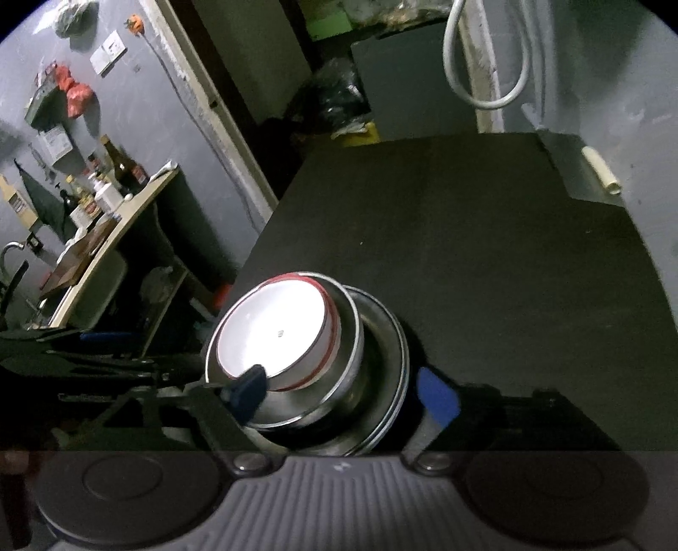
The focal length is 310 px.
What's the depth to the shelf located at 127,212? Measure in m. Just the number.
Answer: 0.829
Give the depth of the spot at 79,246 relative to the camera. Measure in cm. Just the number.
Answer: 79.4
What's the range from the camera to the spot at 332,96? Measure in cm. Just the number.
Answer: 147.5
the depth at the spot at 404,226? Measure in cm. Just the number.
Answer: 34.4
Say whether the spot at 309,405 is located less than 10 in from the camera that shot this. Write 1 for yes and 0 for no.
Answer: 1
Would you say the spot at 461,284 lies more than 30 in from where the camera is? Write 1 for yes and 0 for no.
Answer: 0
